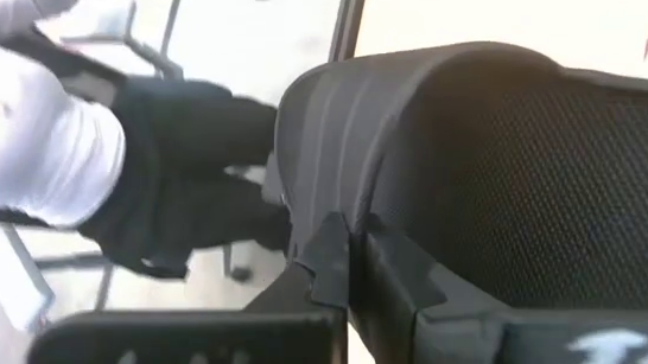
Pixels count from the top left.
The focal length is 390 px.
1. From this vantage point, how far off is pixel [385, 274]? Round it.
3 inches
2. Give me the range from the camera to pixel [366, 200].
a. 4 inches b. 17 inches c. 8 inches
a
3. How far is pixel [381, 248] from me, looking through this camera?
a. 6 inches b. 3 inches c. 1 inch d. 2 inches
b
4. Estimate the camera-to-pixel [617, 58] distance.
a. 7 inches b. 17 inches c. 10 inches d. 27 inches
c
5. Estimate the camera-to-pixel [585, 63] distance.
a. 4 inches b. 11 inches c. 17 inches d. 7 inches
b
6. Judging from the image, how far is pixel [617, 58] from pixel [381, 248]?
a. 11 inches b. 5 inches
a
